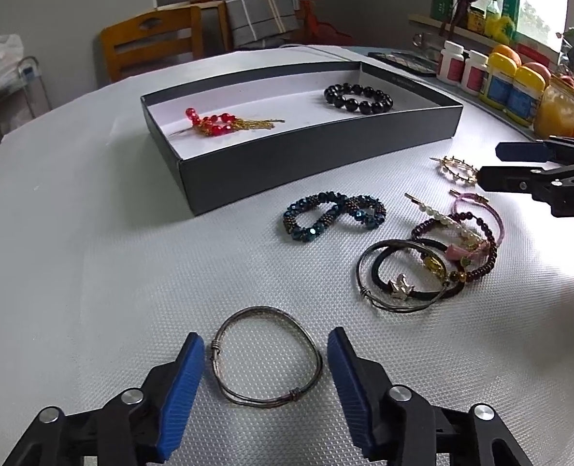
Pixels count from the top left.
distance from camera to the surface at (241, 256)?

15.9 cm, roughly.

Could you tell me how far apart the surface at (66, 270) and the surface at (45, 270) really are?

2.1 cm

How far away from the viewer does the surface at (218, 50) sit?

The surface at (218, 50) sits about 107.5 cm away.

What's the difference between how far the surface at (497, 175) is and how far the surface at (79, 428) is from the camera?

Just about 11.1 cm.

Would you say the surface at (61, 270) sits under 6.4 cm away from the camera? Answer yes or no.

No.

